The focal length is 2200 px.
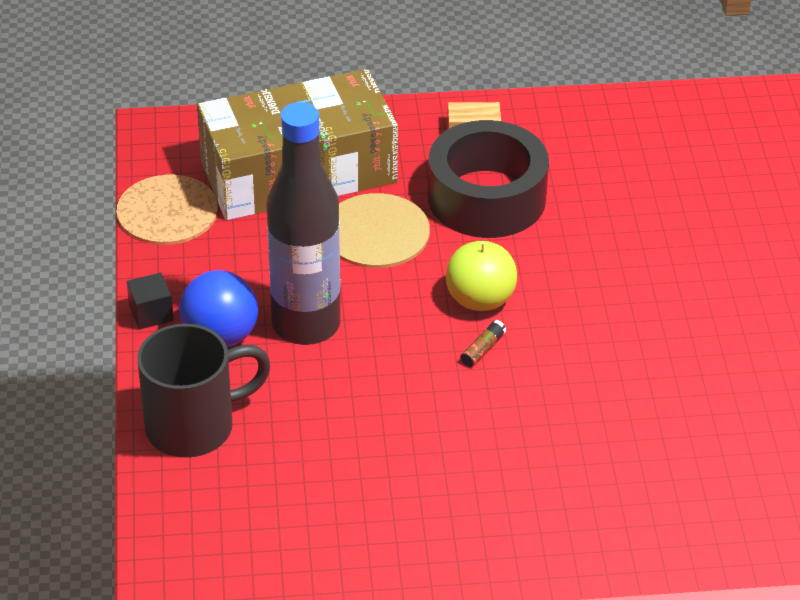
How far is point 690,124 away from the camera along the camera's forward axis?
2.107m

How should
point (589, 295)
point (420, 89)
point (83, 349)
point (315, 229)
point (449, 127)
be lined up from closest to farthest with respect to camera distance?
point (315, 229) → point (589, 295) → point (449, 127) → point (83, 349) → point (420, 89)

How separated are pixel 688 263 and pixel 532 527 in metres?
0.343

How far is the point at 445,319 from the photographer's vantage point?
6.279 feet

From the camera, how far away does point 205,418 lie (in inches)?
69.72

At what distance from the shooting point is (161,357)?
5.918 feet

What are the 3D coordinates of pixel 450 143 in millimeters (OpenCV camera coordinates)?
(46, -143, 2009)

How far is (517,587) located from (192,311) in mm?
369

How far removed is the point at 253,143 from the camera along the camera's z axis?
197.2 centimetres

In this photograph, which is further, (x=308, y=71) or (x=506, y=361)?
(x=308, y=71)

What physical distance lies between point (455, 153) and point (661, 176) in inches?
7.73

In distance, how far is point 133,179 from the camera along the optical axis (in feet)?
6.703

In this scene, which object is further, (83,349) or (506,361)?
(83,349)

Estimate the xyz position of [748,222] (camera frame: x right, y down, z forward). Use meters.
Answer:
(0.318, -0.071, 2.007)

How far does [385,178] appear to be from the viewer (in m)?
2.033

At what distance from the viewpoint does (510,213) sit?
1.973 metres

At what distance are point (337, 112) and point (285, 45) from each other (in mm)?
1190
